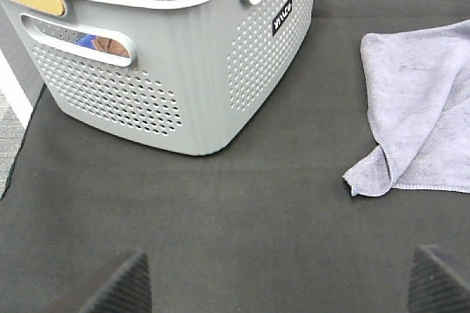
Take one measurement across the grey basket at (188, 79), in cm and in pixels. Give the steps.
True span ≈ 29.5 cm
Edge pixels: (35, 64), (289, 64)
Apparent span = 289 - 35 = 254 px
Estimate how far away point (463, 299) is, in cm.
9.2
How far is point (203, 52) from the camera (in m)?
0.381
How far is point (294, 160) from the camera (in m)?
0.489
